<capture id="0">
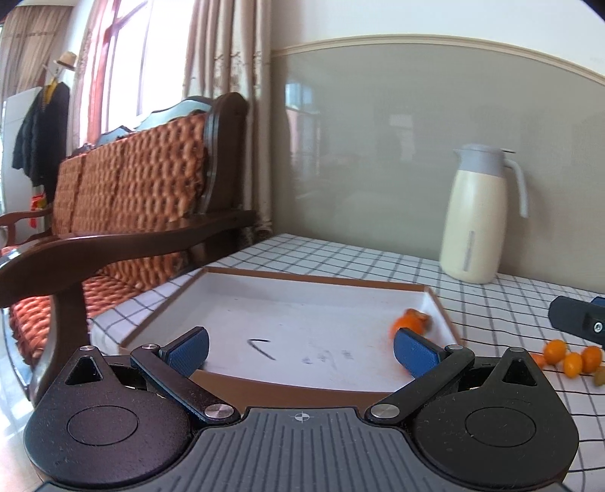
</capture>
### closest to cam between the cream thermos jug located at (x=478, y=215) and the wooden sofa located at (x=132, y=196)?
the cream thermos jug

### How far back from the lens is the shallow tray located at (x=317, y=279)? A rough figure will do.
approximately 0.39 m

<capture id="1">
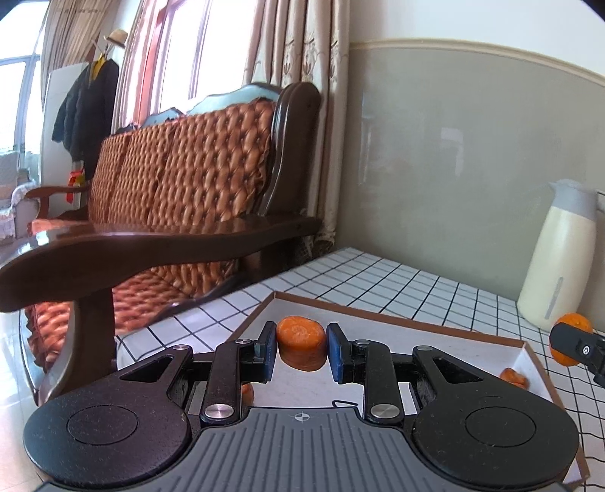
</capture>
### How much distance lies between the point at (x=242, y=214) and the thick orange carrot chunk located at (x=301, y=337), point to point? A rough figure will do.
approximately 0.51 m

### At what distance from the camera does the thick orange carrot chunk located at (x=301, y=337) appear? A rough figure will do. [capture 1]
approximately 0.13 m

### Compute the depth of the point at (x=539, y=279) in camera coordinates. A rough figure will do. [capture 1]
approximately 0.37 m

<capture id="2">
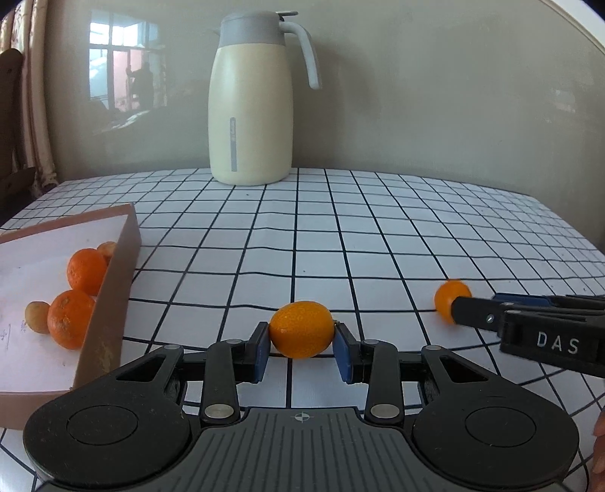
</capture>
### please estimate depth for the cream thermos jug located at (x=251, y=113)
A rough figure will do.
approximately 0.34 m

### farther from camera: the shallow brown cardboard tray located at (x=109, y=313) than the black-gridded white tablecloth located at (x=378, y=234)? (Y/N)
N

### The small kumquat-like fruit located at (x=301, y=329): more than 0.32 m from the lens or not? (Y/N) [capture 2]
N

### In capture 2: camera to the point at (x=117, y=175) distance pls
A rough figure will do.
approximately 0.48 m

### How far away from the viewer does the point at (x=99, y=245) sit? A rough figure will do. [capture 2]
approximately 0.21 m

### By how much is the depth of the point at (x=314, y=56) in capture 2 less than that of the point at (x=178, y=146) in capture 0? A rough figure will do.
0.38 m

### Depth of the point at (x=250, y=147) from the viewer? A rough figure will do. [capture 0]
approximately 0.73 m

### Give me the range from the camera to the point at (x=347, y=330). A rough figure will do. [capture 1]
approximately 0.32 m

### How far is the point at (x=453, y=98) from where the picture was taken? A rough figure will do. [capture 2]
approximately 0.43 m

